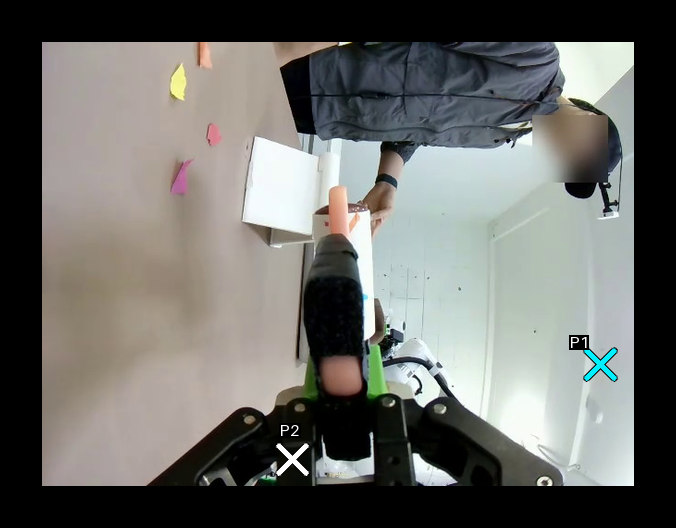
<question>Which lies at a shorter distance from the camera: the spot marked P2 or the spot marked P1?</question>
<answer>The spot marked P2 is nearer.</answer>
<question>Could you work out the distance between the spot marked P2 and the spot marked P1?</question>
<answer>Close to 271.9 centimeters.</answer>
